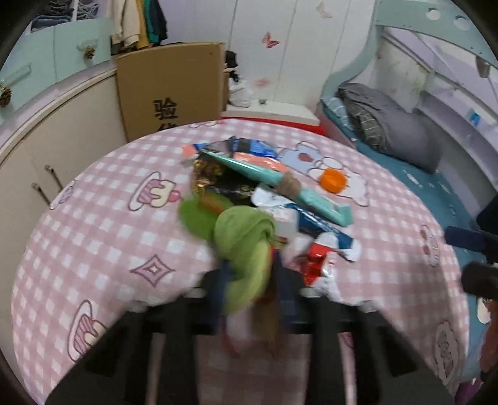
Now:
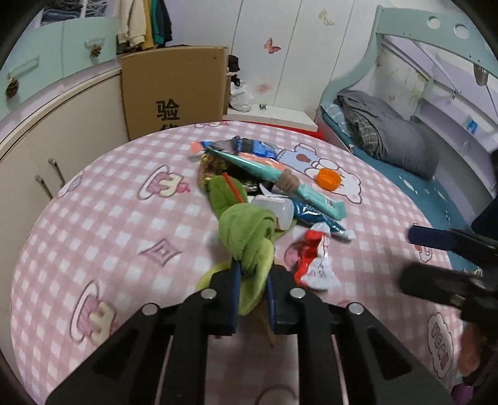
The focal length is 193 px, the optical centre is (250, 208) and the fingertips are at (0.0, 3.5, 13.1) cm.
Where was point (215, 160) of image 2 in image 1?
[209, 166]
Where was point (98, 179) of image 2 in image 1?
[88, 189]
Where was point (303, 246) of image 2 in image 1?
[307, 261]
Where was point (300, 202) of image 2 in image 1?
[303, 209]
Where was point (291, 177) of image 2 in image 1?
[293, 181]
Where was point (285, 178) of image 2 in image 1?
[286, 182]
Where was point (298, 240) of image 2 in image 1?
[302, 252]
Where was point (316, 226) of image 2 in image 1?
[322, 238]
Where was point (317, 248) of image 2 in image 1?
[321, 265]
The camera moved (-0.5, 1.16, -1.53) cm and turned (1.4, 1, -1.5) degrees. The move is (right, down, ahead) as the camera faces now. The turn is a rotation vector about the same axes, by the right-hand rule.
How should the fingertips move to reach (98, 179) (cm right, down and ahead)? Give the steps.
In image 1: (88, 189)
Lens distortion: too large to triangulate
Depth by eye ≈ 17.0 cm
Right of the camera ≈ -17.7 cm
Down from the camera ≈ -3.4 cm
From the fingertips = (right, down, depth) − fingertips = (-17.7, -3.4, 17.0) − (0.0, 3.5, 13.1) = (-17.7, -6.9, 3.9) cm
If I closed now, would that point be between the fingertips? no
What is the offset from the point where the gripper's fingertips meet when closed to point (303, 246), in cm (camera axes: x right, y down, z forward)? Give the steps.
In image 1: (307, 261)
Lens distortion: too large to triangulate
Depth by eye ≈ 14.3 cm
Right of the camera ≈ 4.1 cm
Down from the camera ≈ 2.9 cm
From the fingertips = (right, down, depth) − fingertips = (4.1, 2.9, 14.3) − (0.0, 3.5, 13.1) = (4.1, -0.6, 1.2) cm
If I closed now, would that point be between the fingertips? maybe
